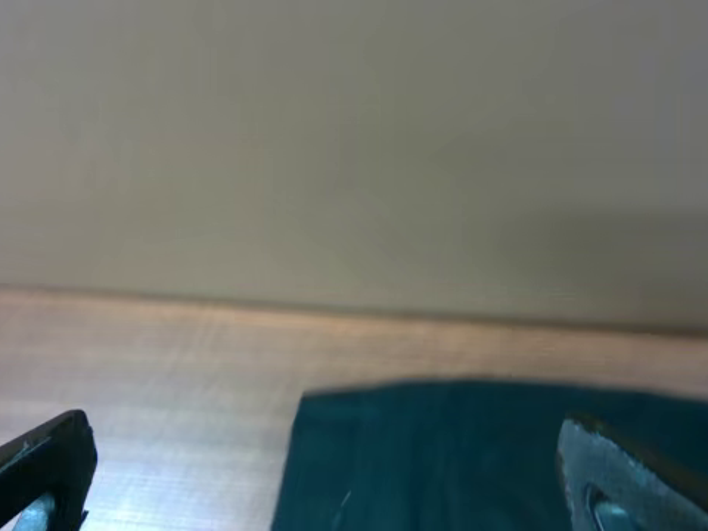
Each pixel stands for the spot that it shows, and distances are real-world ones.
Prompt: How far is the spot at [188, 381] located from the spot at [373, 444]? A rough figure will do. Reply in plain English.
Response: The distance separating the spot at [188, 381] and the spot at [373, 444] is roughly 132 mm.

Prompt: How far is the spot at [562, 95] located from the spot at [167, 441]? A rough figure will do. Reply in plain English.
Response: The distance separating the spot at [562, 95] and the spot at [167, 441] is roughly 284 mm.

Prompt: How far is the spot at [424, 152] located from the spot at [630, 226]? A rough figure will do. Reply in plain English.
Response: The distance separating the spot at [424, 152] and the spot at [630, 226] is roughly 116 mm.

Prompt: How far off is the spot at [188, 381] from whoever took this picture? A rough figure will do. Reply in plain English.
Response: The spot at [188, 381] is at a depth of 318 mm.

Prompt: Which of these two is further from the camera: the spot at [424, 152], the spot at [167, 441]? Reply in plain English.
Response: Out of the spot at [424, 152] and the spot at [167, 441], the one further from the camera is the spot at [167, 441].

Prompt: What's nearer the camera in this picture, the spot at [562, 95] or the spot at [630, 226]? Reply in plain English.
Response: Of the spot at [562, 95] and the spot at [630, 226], the lower depth value goes to the spot at [562, 95].

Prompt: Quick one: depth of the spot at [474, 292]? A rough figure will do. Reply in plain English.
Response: Along the camera's viewing axis, the spot at [474, 292] is 311 mm out.

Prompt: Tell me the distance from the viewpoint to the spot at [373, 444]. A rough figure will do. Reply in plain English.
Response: The spot at [373, 444] lies at roughly 278 mm from the camera.

